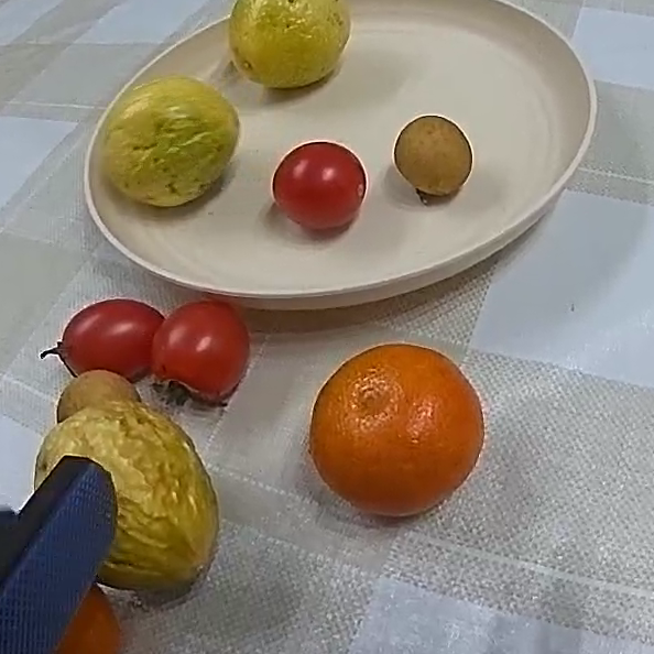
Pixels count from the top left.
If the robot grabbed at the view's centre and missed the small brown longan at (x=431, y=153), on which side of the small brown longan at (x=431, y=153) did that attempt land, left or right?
left
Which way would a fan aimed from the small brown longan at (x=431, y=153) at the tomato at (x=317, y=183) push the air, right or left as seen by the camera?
left
